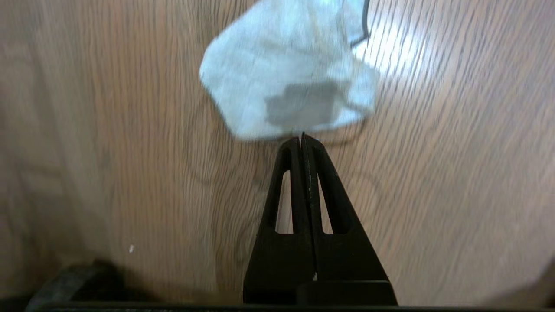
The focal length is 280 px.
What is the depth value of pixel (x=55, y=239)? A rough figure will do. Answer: Approximately 18 in.
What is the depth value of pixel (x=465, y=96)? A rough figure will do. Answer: Approximately 11 in.
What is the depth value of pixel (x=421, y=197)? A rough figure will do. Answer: Approximately 13 in.
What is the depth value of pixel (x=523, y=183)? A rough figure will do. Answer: Approximately 12 in.
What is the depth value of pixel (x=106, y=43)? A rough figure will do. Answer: Approximately 13 in.
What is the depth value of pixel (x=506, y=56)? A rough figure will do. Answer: Approximately 11 in.
